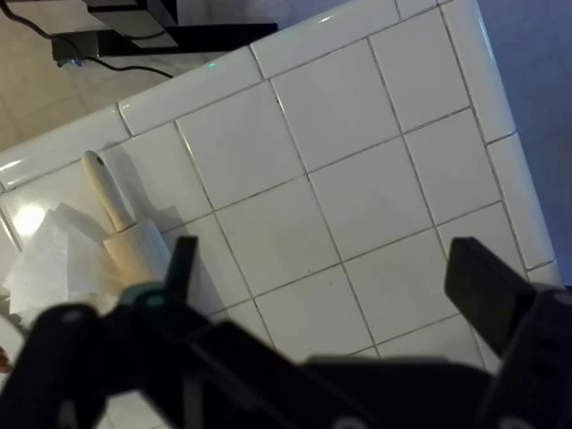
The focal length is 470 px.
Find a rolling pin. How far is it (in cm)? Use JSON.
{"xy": [136, 246], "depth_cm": 48.4}
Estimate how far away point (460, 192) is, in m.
0.53
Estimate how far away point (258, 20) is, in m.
1.31
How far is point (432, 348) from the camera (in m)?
0.57
